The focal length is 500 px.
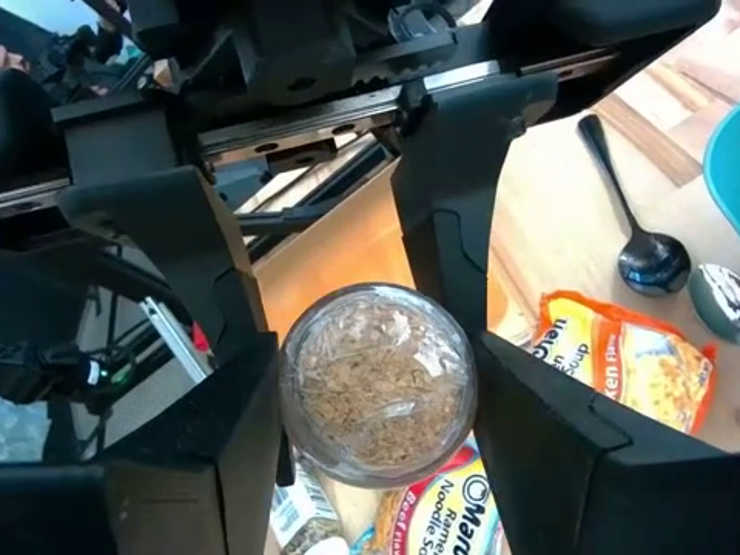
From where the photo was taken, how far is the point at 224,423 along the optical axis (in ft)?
0.22

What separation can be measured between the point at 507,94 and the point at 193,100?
70 millimetres

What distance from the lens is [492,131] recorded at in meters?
0.11

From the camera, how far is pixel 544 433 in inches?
3.01

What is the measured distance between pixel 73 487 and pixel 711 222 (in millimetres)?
439

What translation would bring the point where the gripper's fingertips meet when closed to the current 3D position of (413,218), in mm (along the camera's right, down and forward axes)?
(9, -34, 28)

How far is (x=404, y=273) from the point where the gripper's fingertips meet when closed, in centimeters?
41.8

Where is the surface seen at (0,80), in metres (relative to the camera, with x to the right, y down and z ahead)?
(-0.073, -0.039, 0.093)

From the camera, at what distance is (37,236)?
137 millimetres

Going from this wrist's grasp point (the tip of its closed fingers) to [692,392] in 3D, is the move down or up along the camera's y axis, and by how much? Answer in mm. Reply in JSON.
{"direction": "down", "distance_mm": 52}

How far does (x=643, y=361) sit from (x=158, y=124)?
32.3 cm

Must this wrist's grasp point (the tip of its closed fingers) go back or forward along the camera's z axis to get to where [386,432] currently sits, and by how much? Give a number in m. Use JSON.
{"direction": "back", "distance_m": 0.019}

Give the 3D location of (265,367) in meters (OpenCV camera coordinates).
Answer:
(-0.018, 0.016, 0.087)

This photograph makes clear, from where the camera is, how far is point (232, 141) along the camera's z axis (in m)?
0.12

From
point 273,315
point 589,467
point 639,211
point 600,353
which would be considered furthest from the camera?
point 273,315

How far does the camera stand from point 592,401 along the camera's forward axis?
7.7 centimetres

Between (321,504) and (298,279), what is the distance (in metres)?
0.26

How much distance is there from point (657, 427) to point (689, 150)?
1.375ft

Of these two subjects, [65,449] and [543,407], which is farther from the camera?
[65,449]

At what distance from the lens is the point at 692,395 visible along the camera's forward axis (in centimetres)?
31.6

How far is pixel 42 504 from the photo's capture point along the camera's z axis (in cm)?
3.4

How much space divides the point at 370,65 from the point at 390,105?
14 mm

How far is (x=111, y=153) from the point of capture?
0.331ft

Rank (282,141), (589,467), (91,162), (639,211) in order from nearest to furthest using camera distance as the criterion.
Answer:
(589,467)
(91,162)
(282,141)
(639,211)

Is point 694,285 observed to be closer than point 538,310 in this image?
Yes

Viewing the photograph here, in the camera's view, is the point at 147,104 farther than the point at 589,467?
Yes

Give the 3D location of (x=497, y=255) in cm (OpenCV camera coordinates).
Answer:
(11.6, -2.1, 47.4)
